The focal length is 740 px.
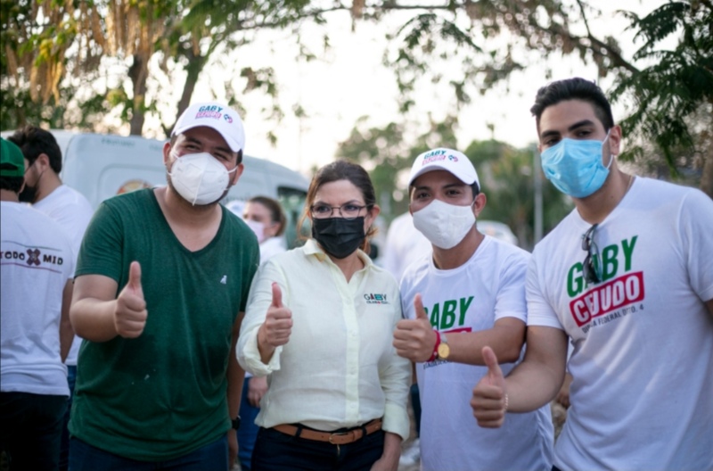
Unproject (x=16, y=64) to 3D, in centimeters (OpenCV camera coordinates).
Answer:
(-277, -139, 604)

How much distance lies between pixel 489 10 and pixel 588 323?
3492 millimetres

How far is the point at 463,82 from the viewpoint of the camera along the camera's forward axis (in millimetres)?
7031

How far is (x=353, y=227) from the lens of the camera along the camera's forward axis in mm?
3221

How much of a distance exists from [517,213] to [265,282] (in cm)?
4788

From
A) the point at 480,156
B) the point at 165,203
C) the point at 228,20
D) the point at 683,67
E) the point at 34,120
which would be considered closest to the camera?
the point at 165,203

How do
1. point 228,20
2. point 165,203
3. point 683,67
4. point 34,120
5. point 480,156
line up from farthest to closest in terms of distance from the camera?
point 480,156, point 34,120, point 228,20, point 683,67, point 165,203

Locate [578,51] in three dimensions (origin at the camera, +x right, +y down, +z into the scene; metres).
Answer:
(1.68, -1.39, 5.59)

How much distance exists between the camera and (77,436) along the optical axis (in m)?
2.77

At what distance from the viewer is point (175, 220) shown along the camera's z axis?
294 cm

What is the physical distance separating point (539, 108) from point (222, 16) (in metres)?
3.22

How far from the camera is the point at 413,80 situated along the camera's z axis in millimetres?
7590

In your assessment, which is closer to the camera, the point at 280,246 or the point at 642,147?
the point at 642,147

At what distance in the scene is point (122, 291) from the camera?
2.48m

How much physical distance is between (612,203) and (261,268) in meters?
1.44

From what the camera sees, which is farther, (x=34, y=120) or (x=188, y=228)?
(x=34, y=120)

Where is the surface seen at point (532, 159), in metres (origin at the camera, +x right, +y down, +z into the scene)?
(12.83, -5.55, 54.00)

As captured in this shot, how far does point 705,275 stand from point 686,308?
142 millimetres

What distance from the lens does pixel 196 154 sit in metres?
3.01

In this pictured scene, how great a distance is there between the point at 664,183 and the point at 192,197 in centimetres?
178

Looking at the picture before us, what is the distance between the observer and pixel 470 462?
304cm

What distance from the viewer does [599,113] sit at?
9.50 feet

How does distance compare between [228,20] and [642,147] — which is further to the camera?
[228,20]
